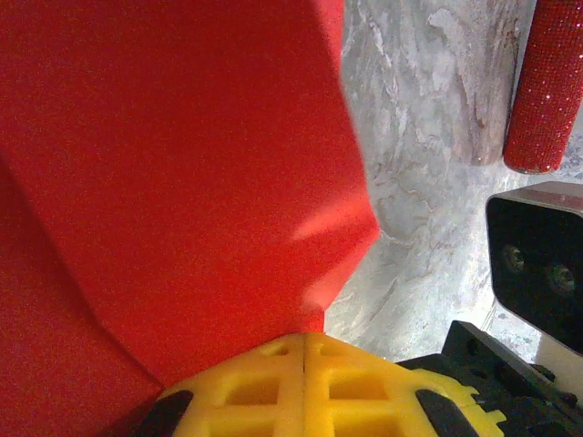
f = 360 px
Judging by eye, the red paper near (182, 182) is 53 millimetres from the camera.
Looking at pixel (509, 175) and pixel (246, 294), the one further back is pixel (509, 175).
Pixel (178, 111) sits 49 millimetres from the camera.
